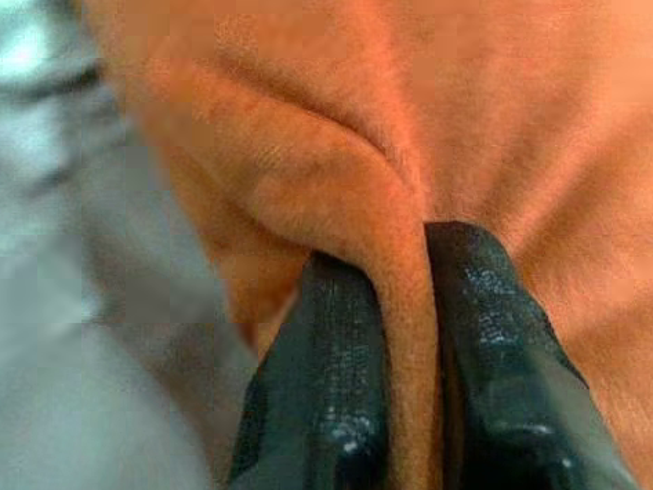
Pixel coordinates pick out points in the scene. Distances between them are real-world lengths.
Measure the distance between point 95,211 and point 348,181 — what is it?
0.087m

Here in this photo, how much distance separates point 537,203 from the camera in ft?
0.313

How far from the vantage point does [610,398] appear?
0.294ft

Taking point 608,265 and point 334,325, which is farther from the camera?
point 608,265

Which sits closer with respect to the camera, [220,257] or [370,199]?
[370,199]

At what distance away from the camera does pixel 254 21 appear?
0.093 m

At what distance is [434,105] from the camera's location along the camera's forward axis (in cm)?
9.5

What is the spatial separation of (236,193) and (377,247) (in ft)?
0.096

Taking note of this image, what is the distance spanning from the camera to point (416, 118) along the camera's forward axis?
3.67 inches

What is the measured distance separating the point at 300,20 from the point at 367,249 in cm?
4.6

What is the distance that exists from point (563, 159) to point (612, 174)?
0.035 ft

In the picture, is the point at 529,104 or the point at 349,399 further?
the point at 529,104

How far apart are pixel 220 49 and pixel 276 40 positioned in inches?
0.40

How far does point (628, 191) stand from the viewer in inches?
3.96

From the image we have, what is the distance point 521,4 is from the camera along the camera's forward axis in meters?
0.103

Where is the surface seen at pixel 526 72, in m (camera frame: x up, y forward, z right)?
(0.032, 0.101, 0.037)

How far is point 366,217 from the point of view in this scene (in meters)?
0.071

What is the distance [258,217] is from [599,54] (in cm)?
7.6

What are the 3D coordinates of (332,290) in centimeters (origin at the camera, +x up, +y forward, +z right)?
(-0.5, 6.7, 0.1)

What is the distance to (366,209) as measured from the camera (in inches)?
2.84

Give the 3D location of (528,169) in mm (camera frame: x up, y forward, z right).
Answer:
(14, 97, 36)
